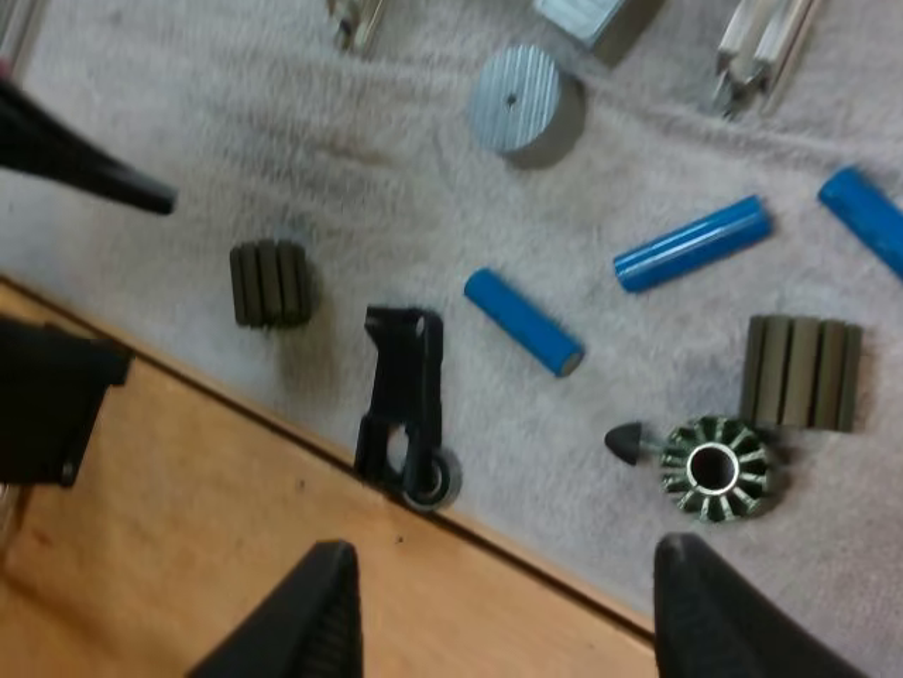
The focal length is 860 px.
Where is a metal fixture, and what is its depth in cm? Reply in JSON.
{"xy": [525, 109], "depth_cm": 39.2}
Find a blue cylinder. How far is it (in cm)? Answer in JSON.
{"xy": [741, 225], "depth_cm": 35.0}
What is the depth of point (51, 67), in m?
0.634
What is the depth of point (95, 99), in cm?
60.2
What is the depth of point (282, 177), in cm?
50.3
